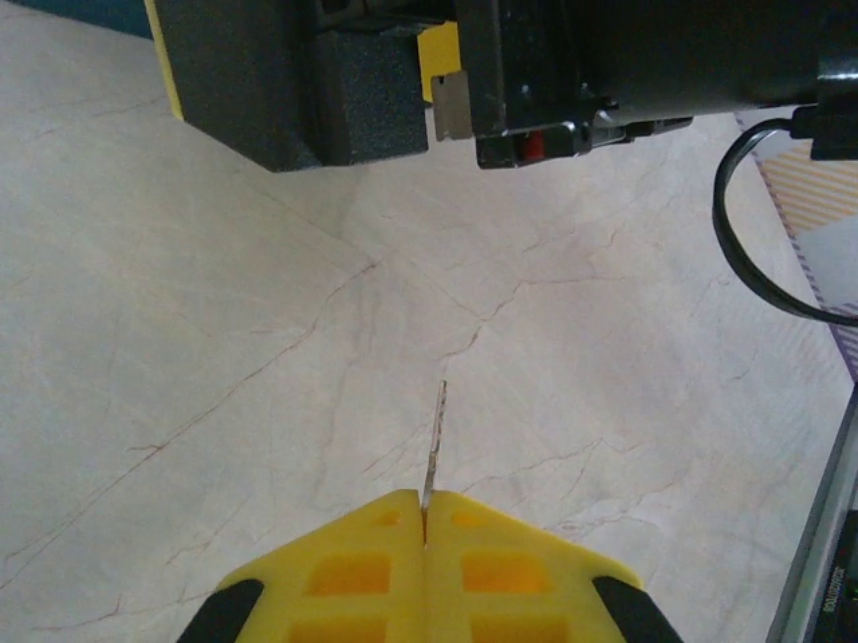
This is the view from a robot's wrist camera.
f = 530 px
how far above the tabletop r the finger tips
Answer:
Approx. 79 mm
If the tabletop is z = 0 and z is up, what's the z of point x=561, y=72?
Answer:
Approx. 119 mm
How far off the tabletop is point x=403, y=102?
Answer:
Approx. 97 mm
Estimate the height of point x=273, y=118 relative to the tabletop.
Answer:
Approx. 87 mm
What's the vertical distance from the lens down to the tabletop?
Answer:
Approx. 159 mm
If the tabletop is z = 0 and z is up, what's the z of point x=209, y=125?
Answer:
Approx. 68 mm
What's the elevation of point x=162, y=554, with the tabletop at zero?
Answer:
Approx. 0 mm
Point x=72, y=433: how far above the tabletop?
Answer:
Approx. 0 mm
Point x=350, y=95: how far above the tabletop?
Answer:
Approx. 98 mm
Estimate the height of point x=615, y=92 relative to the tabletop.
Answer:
Approx. 121 mm
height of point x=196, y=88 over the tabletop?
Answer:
Approx. 70 mm
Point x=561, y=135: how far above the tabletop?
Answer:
Approx. 112 mm
